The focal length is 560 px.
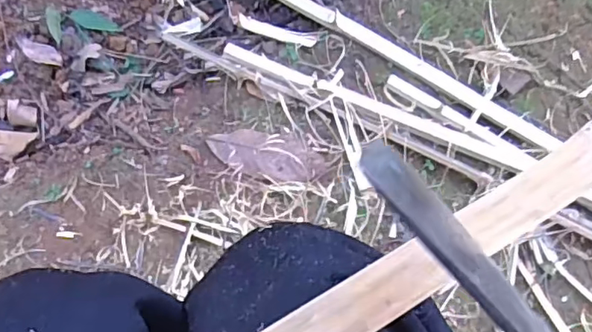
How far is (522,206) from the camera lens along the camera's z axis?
29.6cm

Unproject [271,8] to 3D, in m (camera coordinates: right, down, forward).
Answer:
(-0.045, -0.286, 1.019)

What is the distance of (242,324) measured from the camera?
0.274 metres

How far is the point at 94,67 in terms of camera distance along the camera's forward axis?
38.37 inches

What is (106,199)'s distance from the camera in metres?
0.826

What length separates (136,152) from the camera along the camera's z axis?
34.49 inches

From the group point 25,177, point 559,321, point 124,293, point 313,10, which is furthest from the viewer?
point 313,10

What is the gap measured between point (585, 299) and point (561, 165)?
22.64 inches

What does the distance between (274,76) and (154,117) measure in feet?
0.707

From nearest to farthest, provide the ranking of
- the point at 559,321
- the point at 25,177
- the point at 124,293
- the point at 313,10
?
the point at 124,293 < the point at 559,321 < the point at 25,177 < the point at 313,10

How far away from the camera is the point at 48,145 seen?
2.964 feet

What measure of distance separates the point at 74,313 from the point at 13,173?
690 millimetres

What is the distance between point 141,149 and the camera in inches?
34.59

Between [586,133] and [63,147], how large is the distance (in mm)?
795

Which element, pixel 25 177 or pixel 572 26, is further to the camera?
pixel 572 26

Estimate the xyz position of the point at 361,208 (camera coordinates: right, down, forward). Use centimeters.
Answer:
(9.5, 6.1, 81.7)

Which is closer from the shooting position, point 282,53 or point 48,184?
point 48,184

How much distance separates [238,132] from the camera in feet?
2.837

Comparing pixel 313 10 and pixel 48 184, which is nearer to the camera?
pixel 48 184

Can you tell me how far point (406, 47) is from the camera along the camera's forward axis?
0.950 meters

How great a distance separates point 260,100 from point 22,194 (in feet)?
1.290

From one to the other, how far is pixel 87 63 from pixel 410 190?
901mm

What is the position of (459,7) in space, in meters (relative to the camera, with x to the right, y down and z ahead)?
(0.285, -0.276, 0.984)
